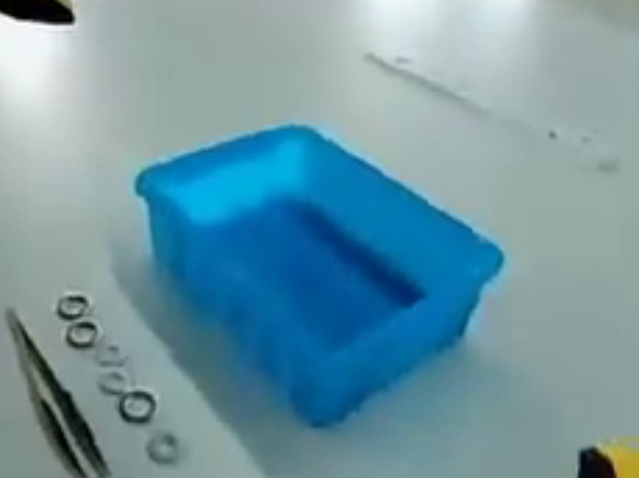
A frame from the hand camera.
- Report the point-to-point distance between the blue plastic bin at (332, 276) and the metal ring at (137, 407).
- 13.4 cm.
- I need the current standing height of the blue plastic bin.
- 5.5 cm.
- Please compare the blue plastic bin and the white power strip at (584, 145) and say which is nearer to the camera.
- The blue plastic bin.
